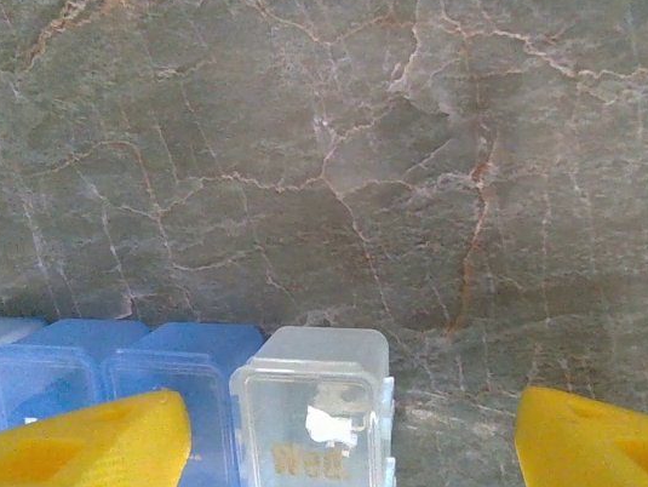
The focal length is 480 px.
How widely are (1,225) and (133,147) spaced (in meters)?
0.044

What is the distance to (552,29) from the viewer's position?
0.084m

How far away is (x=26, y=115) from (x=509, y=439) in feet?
0.440

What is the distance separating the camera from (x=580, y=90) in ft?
0.279

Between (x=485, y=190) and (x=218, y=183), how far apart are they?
57 millimetres

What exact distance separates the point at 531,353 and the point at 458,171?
0.042 meters

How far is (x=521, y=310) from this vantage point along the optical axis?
9.7 centimetres

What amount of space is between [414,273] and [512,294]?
0.021m

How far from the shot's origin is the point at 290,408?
0.092 meters

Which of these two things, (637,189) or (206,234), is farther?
(206,234)

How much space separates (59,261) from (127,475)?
0.222ft

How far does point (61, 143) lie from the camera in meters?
0.113

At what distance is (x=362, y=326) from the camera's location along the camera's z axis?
0.106 m

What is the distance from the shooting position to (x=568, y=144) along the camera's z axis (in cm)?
8.8

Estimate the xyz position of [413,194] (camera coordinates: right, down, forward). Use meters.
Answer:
(0.018, -0.010, 0.097)

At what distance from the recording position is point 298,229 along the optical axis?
0.104 m

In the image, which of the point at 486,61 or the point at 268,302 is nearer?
the point at 486,61

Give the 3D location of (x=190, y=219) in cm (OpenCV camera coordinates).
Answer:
(-3.0, -0.5, 11.0)

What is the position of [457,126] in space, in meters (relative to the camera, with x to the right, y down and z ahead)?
(0.026, -0.023, 0.092)

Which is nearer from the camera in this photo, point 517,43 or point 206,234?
point 517,43

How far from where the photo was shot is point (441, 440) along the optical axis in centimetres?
10.8
